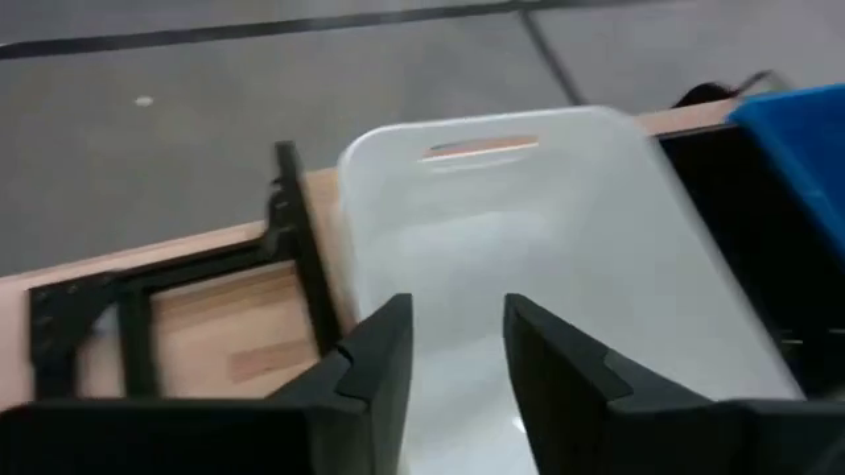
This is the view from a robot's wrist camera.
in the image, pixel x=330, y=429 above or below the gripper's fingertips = below
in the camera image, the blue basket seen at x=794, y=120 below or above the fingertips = above
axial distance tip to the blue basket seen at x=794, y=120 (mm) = 232
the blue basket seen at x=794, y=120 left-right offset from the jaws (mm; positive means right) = +264
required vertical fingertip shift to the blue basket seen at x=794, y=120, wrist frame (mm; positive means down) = -33
